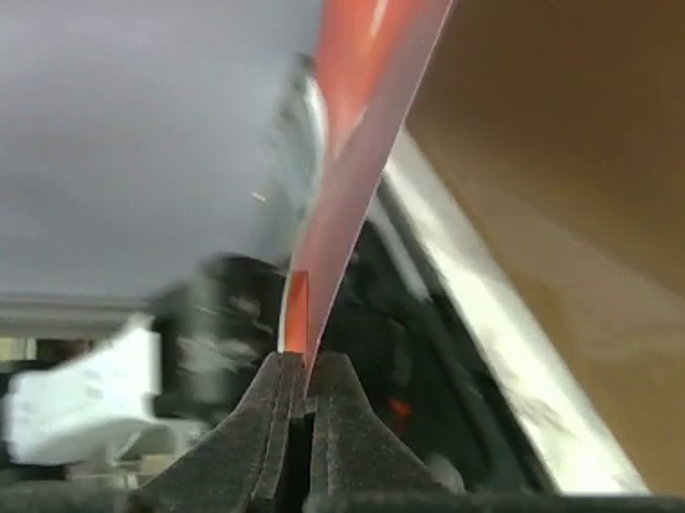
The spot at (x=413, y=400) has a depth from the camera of 40.9 centimetres.
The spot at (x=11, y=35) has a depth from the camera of 52.3 centimetres.
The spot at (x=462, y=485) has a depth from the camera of 36.5 centimetres.
